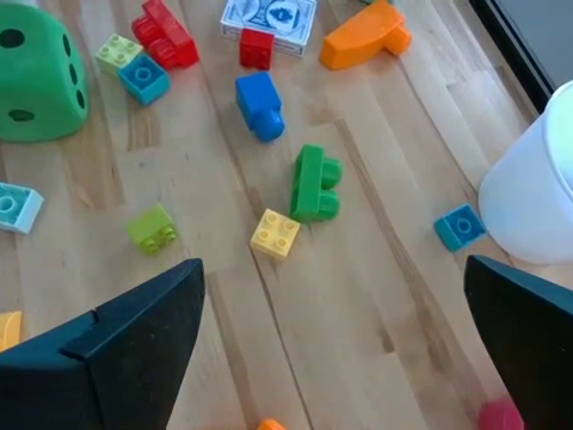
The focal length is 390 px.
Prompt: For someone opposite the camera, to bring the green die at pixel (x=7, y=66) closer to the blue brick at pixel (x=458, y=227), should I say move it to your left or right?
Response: left

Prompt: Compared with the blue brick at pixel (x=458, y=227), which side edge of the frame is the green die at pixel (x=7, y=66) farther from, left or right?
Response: right

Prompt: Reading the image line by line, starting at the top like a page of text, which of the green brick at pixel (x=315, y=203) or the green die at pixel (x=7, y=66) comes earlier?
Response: the green die

